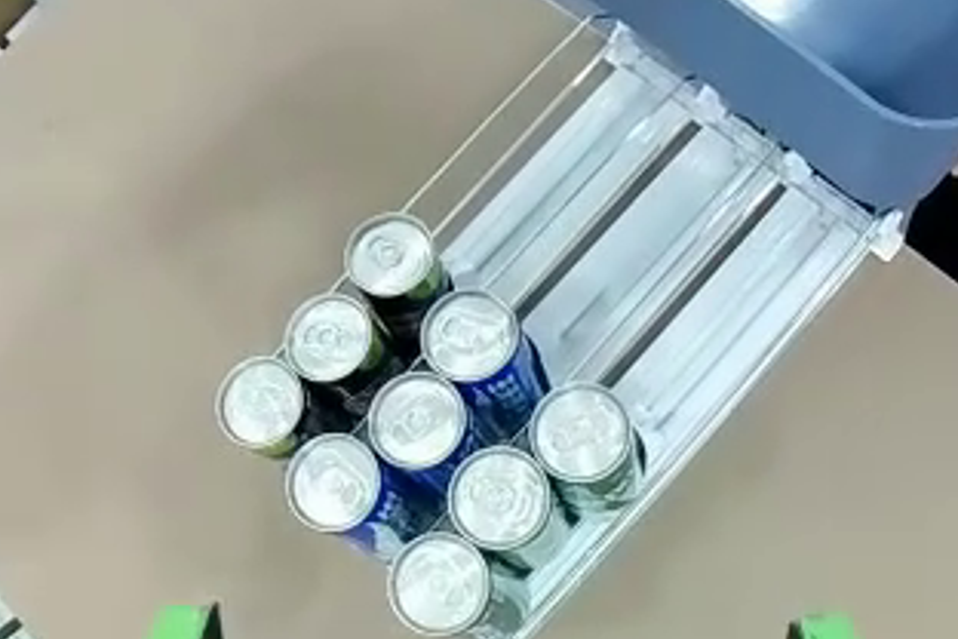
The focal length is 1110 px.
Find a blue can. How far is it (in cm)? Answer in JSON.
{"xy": [480, 354], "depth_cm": 57.8}
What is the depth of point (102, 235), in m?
0.815
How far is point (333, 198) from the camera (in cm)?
78.4
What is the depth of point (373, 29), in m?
0.823
